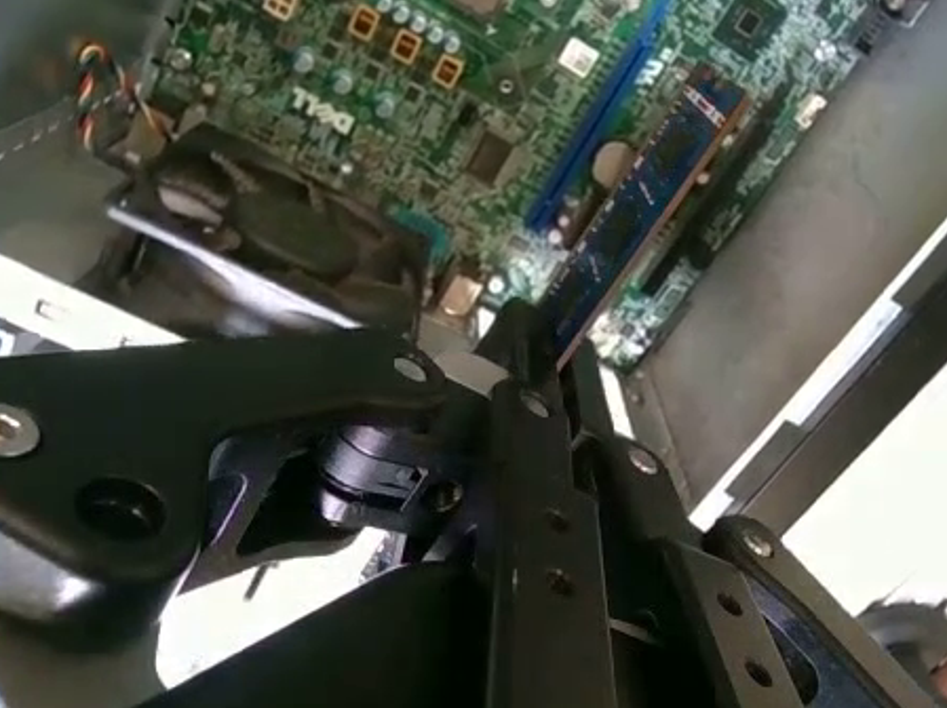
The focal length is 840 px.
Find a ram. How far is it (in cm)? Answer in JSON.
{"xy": [650, 218], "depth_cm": 14.2}
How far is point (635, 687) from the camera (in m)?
0.08
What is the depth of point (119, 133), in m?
0.30
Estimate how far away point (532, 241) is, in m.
0.38
